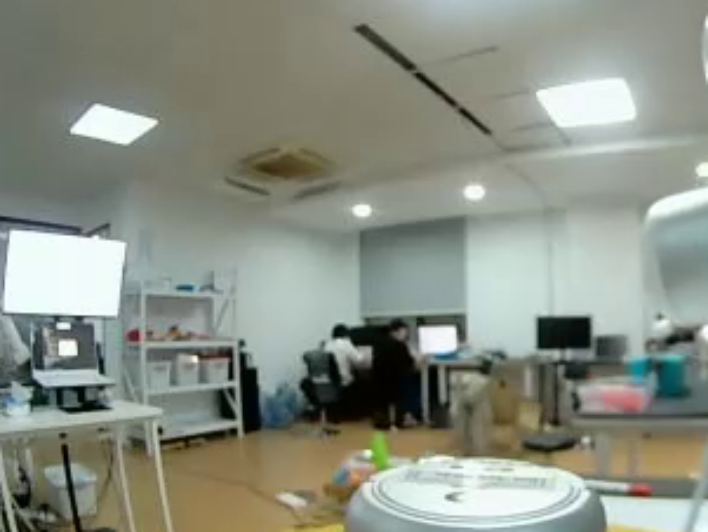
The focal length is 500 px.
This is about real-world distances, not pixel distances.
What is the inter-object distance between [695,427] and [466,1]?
2.16m

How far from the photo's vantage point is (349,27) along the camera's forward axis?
2484mm

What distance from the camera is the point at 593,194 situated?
15.155ft

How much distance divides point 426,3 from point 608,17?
942mm

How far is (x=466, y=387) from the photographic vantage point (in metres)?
3.81

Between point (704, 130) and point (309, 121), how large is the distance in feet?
10.14

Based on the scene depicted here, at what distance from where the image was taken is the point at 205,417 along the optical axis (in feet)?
15.97

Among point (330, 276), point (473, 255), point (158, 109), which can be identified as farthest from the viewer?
point (330, 276)

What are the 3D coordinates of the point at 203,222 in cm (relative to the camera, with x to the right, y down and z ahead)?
(-164.7, -48.4, 523.5)

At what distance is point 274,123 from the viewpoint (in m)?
3.68

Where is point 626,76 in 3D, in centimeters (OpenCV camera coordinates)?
(164.2, -126.4, 266.4)

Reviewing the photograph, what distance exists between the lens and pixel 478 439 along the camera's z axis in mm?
3632

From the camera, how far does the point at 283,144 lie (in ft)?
13.39

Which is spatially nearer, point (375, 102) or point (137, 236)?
point (375, 102)

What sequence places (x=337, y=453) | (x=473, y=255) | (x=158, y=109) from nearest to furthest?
1. (x=158, y=109)
2. (x=337, y=453)
3. (x=473, y=255)

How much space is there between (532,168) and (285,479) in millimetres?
3300

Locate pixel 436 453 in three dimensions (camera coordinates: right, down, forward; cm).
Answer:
(63.7, 153.7, 386.0)

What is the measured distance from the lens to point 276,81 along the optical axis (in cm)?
306.8

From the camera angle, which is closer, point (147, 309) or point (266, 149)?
point (266, 149)

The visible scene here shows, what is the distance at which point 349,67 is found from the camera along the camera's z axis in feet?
9.50

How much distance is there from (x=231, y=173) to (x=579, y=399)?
3.95 m

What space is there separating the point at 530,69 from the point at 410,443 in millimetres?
3245

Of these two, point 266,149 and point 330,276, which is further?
point 330,276
